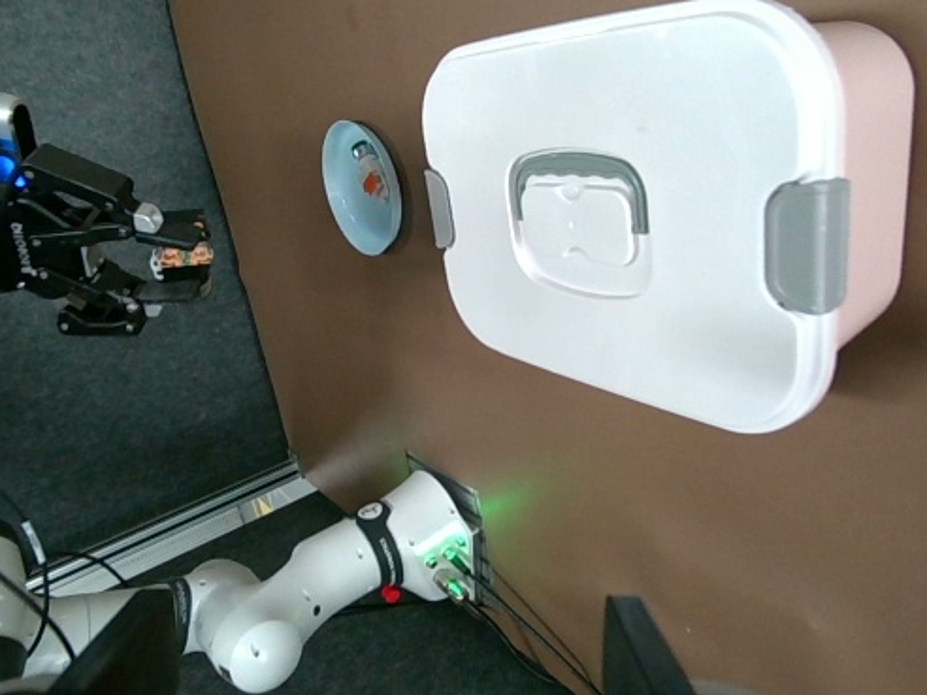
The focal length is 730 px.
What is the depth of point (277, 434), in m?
1.779
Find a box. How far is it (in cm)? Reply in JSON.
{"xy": [649, 251], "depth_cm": 43.5}
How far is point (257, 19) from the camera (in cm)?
111.3
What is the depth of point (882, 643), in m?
0.570
